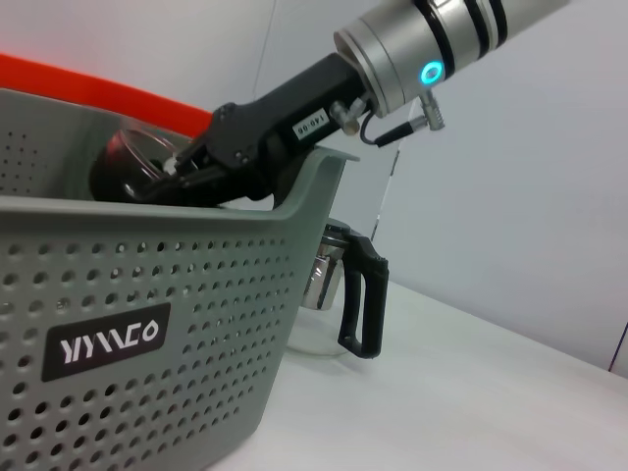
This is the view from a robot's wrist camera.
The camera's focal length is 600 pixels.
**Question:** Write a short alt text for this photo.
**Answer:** A robot arm reaches into a grey perforated basket on a white surface, with a metal pot with a black handle behind it.

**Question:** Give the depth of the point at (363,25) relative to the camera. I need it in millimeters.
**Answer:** The depth is 333 mm.

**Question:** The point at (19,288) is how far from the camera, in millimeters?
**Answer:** I'd say 199 mm.

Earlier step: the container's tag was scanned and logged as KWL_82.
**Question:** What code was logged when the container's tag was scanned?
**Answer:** The code logged for the container's tag was KWL_82.

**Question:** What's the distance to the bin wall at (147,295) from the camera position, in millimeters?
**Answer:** Close to 250 mm.

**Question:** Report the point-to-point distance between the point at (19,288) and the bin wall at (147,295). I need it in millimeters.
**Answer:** I'd say 59 mm.

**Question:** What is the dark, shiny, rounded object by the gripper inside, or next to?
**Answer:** It is inside the grey container with the holes in its side.

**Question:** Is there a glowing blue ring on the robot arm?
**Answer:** Yes, a blue ring is lit up on the arm.

